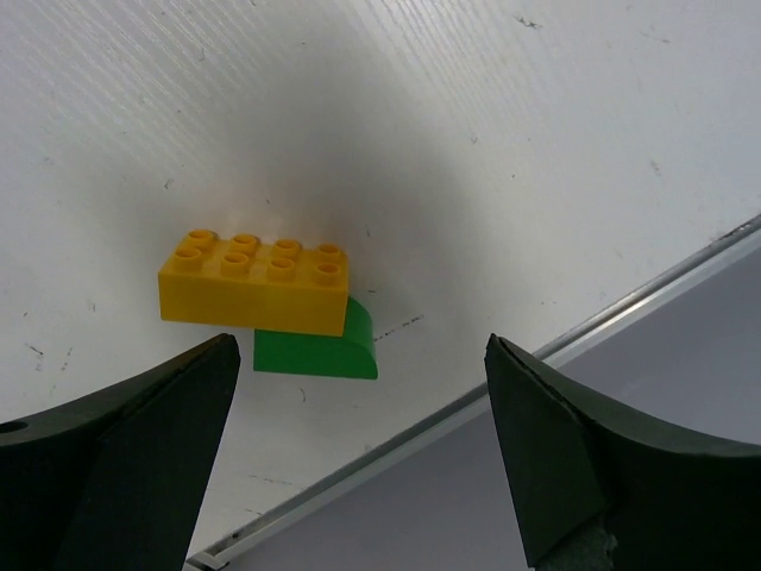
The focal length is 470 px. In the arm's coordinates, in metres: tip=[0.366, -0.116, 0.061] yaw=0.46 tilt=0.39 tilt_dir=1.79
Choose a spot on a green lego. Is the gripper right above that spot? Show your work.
Green lego: at (297, 353)
Spot straight below the gripper: (353, 272)
Error right in the picture ≈ -0.022 m
Error up in the picture ≈ -0.018 m
Picture right, in the arm's axes = (cos(yaw), sin(yaw)) = (cos(0.46), sin(0.46)) = (0.896, 0.444)
Picture up, in the arm's axes = (-sin(yaw), cos(yaw)) = (-0.444, 0.896)
Move = error right × picture right + error up × picture up = -0.022 × (0.896, 0.444) + (-0.018) × (-0.444, 0.896) = (-0.012, -0.026) m
Target = tip + move = (0.366, -0.116) + (-0.012, -0.026) = (0.354, -0.142) m
Distance to move = √((-0.012)² + (-0.026)²) = 0.029 m
Lined up (within 0.02 m)? 0.029 ≥ 0.02, so no
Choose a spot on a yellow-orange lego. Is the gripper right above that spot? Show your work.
Yellow-orange lego: at (239, 282)
Spot straight below the gripper: (353, 272)
Error right in the picture ≈ -0.040 m
Error up in the picture ≈ 0.012 m, ignoring height (the point only appears below the landing spot because of the viewpoint)
Picture right, in the arm's axes = (cos(yaw), sin(yaw)) = (cos(0.46), sin(0.46)) = (0.896, 0.444)
Picture up, in the arm's axes = (-sin(yaw), cos(yaw)) = (-0.444, 0.896)
Move = error right × picture right + error up × picture up = -0.040 × (0.896, 0.444) + 0.012 × (-0.444, 0.896) = (-0.041, -0.007) m
Target = tip + move = (0.366, -0.116) + (-0.041, -0.007) = (0.325, -0.123) m
Distance to move = √((-0.041)² + (-0.007)²) = 0.042 m
Lined up (within 0.02 m)? 0.042 ≥ 0.02, so no
